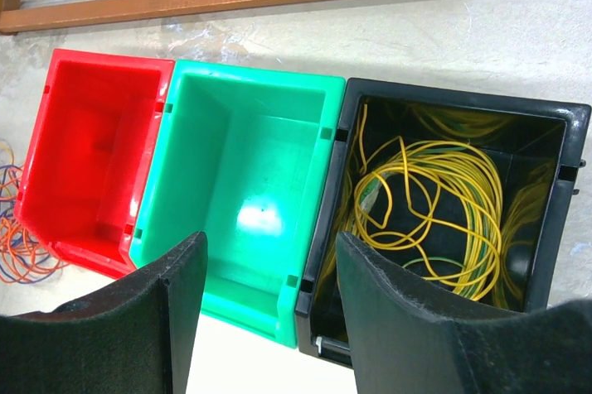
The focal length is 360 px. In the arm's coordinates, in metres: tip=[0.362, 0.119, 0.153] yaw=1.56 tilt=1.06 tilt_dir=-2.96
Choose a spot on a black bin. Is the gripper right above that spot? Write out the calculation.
Black bin: at (571, 162)
Where the gripper would land: (307, 241)
Offset right in the image ≈ 0.132 m
Offset up in the image ≈ 0.035 m
Image right, in the arm's axes = (cos(yaw), sin(yaw)) = (cos(1.56), sin(1.56)) = (0.011, 1.000)
Image up, in the arm's axes = (-sin(yaw), cos(yaw)) = (-1.000, 0.011)
Move = offset right · image right + offset up · image up = 0.132 · (0.011, 1.000) + 0.035 · (-1.000, 0.011) = (-0.034, 0.132) m
New position = tip + move = (0.362, 0.119) + (-0.034, 0.132) = (0.328, 0.251) m
Length of the move = √((-0.034)² + 0.132²) = 0.136 m
Lined up (within 0.02 m)? 0.136 ≥ 0.02, so no
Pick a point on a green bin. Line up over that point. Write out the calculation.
Green bin: at (247, 162)
Where the gripper would land: (307, 241)
Offset right in the image ≈ -0.070 m
Offset up in the image ≈ 0.069 m
Image right, in the arm's axes = (cos(yaw), sin(yaw)) = (cos(1.56), sin(1.56)) = (0.011, 1.000)
Image up, in the arm's axes = (-sin(yaw), cos(yaw)) = (-1.000, 0.011)
Move = offset right · image right + offset up · image up = -0.070 · (0.011, 1.000) + 0.069 · (-1.000, 0.011) = (-0.070, -0.069) m
New position = tip + move = (0.362, 0.119) + (-0.070, -0.069) = (0.292, 0.050) m
Length of the move = √((-0.070)² + (-0.069)²) = 0.098 m
Lined up before the move (within 0.02 m)? 0.098 ≥ 0.02, so no
